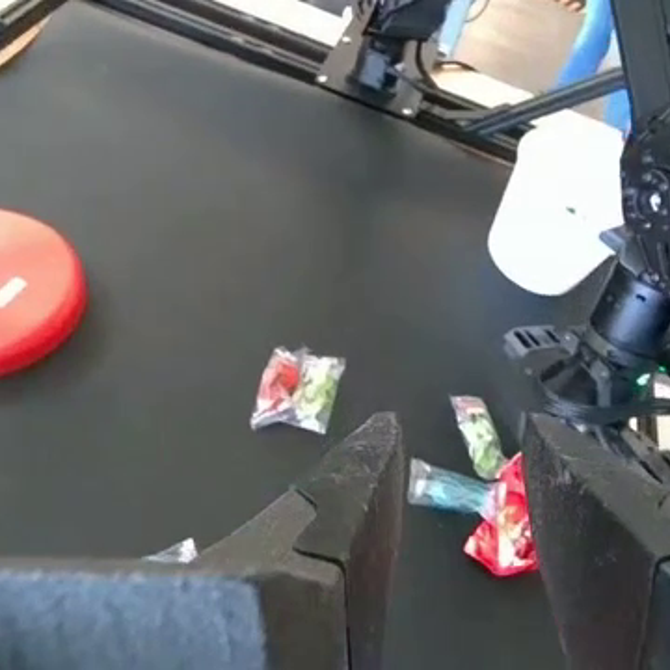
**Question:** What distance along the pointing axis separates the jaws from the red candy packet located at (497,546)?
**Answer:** 272 mm

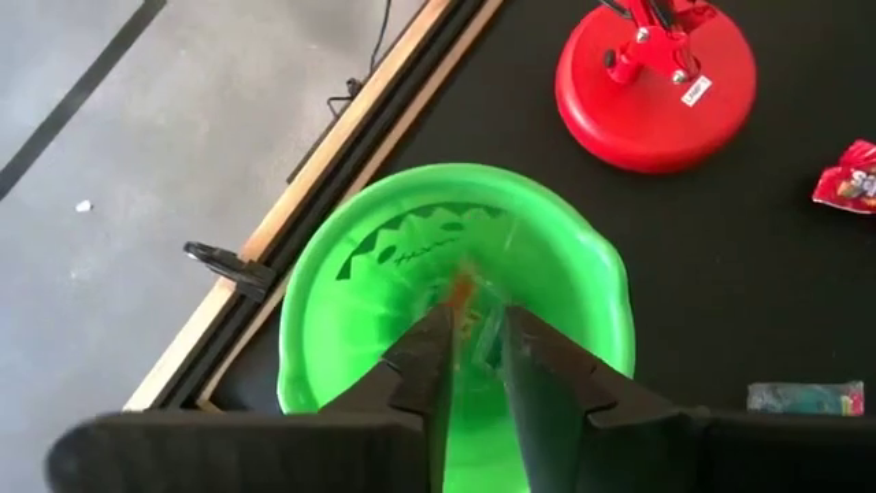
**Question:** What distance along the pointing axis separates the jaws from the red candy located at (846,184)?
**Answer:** 219 mm

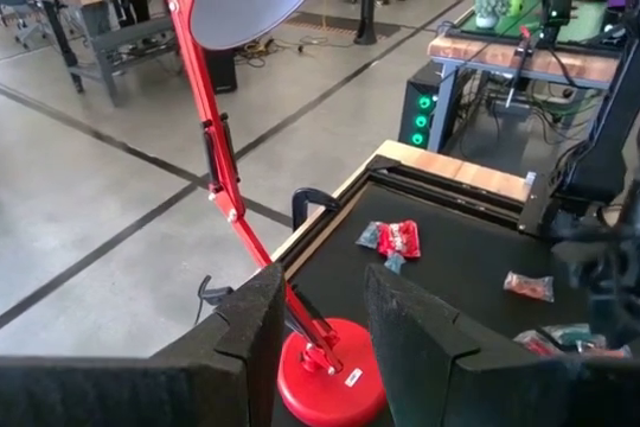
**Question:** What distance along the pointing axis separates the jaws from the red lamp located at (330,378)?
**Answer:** 287 mm

